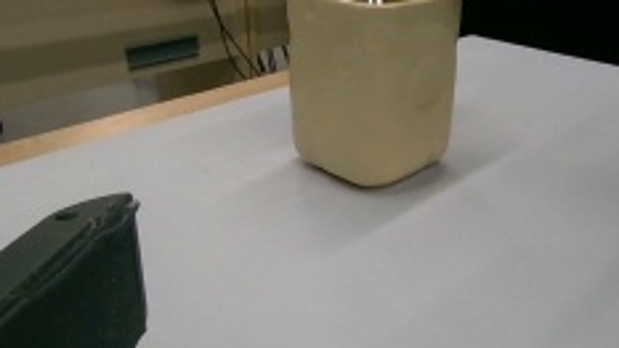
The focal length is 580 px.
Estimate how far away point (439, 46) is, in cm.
32.9
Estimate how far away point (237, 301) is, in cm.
25.3
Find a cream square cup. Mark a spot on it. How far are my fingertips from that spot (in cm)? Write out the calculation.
Where the fingertips would meet: at (409, 211), depth ~ 11.2 cm
Cream square cup: at (373, 51), depth ~ 30.2 cm
Forward = object depth - fingertip depth = 30.2 - 11.2 = 19.0 cm
Right of the fingertips ~ -0.1 cm
Down from the fingertips ~ -7.2 cm
Straight-line distance = sqrt(forward**2 + right**2 + down**2) = sqrt(19.0**2 + (-0.1)**2 + (-7.2)**2) = 20.3 cm
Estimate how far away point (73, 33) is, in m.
1.37
